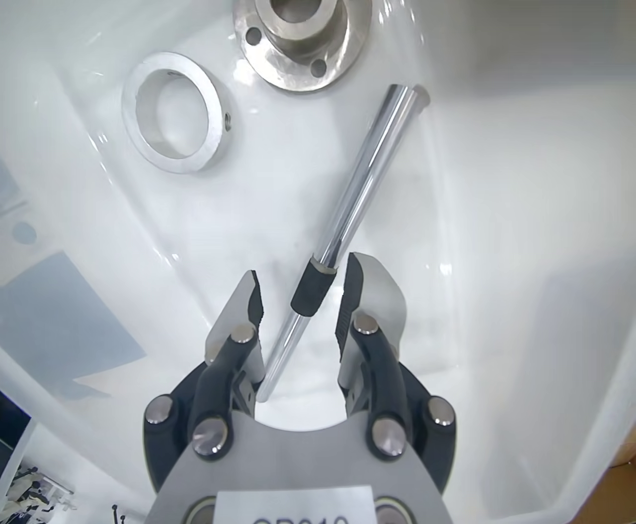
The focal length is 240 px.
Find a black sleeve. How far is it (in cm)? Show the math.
Pixel: (314, 289)
Endpoints: (299, 282), (325, 295)
Size in the image = √((325 − 299)² + (295 − 282)²) = 29 px
Actual size ≈ 1.9 cm
Depth = focal length × actual size ÷ size in the image = 240 × 1.9 ÷ 29 = 15.7 cm
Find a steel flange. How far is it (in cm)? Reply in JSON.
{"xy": [303, 45], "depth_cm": 10.1}
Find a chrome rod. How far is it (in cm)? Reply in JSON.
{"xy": [369, 168], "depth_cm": 12.4}
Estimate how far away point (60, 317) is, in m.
0.200
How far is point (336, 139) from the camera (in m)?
0.124
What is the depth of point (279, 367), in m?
0.203
